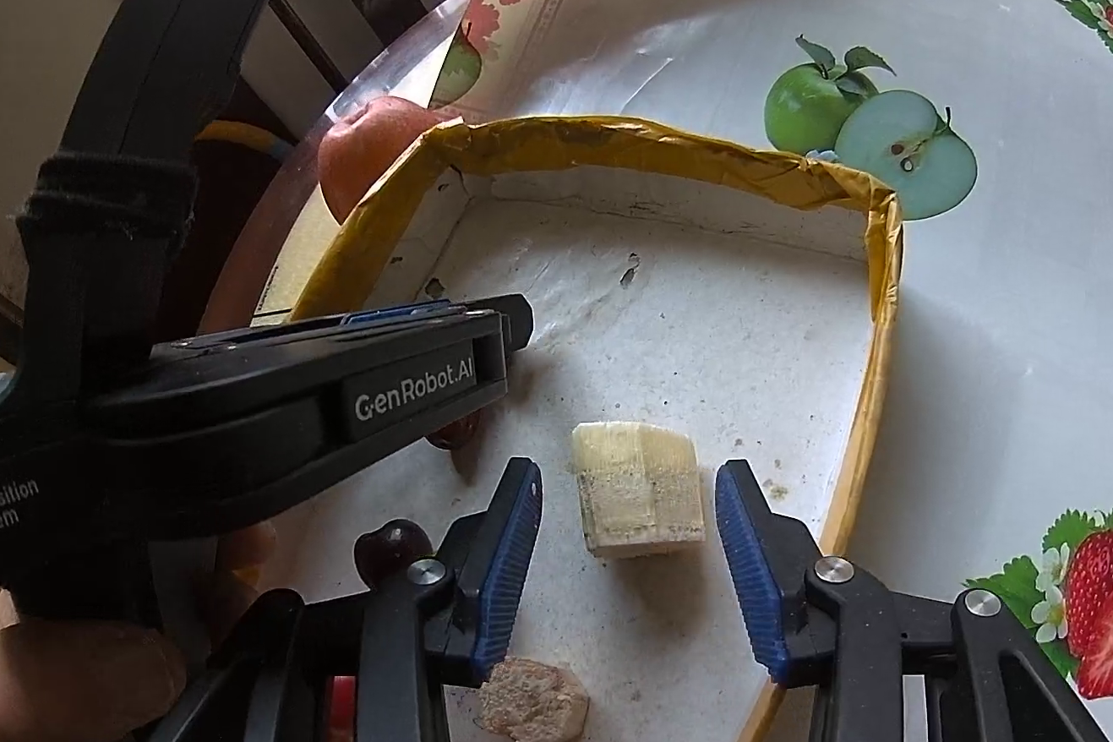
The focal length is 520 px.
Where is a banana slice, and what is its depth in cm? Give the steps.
Position in the image: (636, 471)
Endpoints: (632, 422), (645, 555)
Size in pixels = √((645 − 632)² + (555 − 422)²) = 134 px
Real size ≈ 3.4 cm
Distance from the camera = focal length × real size ÷ size in pixels = 520 × 3.4 ÷ 134 = 13.2 cm
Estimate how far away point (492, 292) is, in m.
0.20
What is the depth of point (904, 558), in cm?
12.4
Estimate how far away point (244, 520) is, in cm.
5.2
